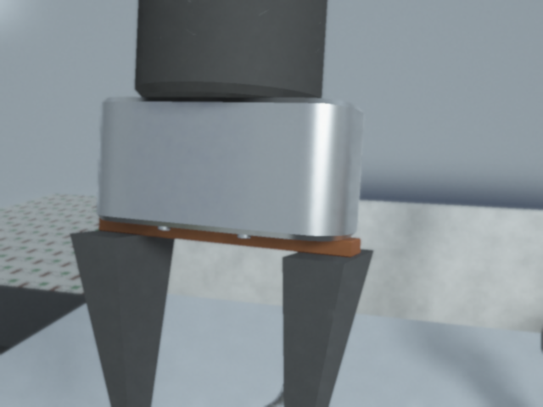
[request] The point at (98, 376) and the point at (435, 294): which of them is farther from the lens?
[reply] The point at (435, 294).
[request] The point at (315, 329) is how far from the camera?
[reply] Around 8.1 inches.
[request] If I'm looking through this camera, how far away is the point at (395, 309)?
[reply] Around 52.1 inches.
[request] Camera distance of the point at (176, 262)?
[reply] Around 57.2 inches.
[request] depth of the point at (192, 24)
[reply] Around 7.9 inches.
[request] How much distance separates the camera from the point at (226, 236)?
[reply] Around 9.1 inches.
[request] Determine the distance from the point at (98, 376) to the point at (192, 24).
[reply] Around 30.3 inches.
